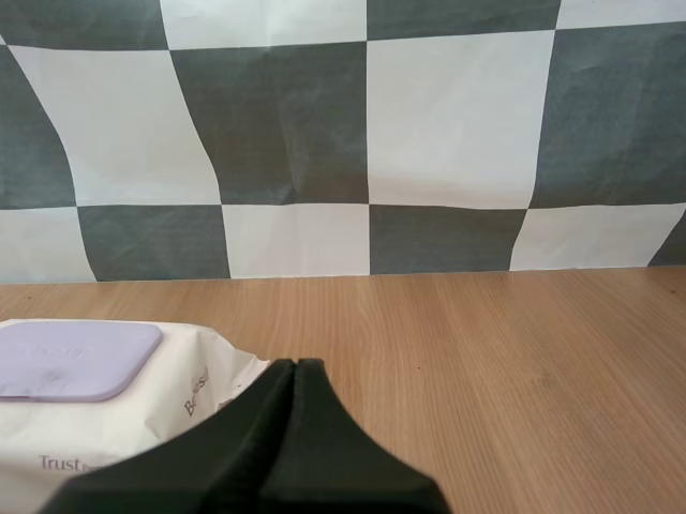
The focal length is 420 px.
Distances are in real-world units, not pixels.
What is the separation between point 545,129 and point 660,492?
11.34 inches

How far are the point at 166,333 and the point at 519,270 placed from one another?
1.226 feet

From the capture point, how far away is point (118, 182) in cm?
43.0

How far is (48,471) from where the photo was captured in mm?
199

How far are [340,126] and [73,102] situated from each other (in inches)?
9.76

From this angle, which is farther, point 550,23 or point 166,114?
point 166,114

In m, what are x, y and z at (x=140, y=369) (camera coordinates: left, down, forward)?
(0.115, 0.061, 0.233)

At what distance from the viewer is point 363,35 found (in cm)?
32.7

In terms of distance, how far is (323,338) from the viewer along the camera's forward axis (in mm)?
370

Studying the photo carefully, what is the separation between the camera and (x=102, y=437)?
0.197m

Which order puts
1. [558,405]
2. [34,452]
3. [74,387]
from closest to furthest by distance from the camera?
[34,452], [74,387], [558,405]

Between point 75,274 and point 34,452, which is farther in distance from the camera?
point 75,274

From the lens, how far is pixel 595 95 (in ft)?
1.186

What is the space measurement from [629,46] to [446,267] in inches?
10.04

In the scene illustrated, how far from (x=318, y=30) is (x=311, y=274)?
0.244 metres

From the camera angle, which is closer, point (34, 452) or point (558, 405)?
point (34, 452)

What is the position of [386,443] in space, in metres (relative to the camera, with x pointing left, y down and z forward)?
(-0.027, 0.121, 0.273)

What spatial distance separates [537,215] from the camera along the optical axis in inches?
16.59

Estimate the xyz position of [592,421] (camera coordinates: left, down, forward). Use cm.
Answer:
(-17.0, 11.1, 28.4)

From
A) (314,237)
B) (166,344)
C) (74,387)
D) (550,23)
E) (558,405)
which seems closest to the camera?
(74,387)

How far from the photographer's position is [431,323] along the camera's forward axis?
0.386 metres

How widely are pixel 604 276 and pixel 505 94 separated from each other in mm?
236

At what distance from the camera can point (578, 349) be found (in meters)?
0.349
